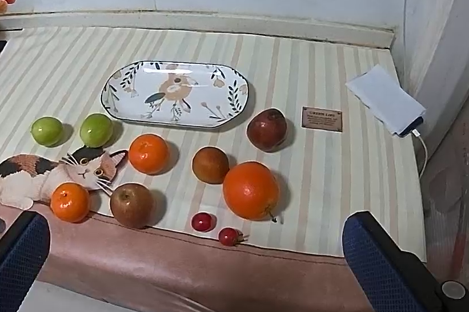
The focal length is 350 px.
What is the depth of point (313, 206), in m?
0.500
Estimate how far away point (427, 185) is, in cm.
73.7
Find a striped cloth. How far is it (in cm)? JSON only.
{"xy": [61, 74], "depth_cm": 76.7}
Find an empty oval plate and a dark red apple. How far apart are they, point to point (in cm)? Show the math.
Empty oval plate: at (177, 94), depth ≈ 67.7 cm
Dark red apple: at (267, 129), depth ≈ 53.9 cm
Gap across the image ≈ 15.9 cm
Depth gap = 67.7 - 53.9 = 13.8 cm
Total distance = √(gap across the image² + depth gap²) = √(15.9² + 13.8²) = 21.1 cm
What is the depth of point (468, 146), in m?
0.559
